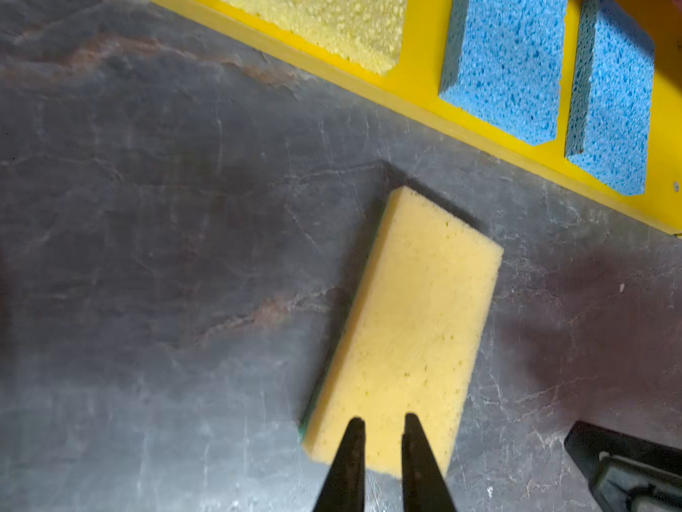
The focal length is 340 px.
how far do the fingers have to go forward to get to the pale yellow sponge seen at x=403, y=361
approximately 5.2 cm

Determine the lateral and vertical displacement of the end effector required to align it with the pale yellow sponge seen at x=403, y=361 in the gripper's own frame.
right: 0.8 cm, down: 2.7 cm

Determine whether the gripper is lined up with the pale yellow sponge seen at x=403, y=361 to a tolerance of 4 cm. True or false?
true

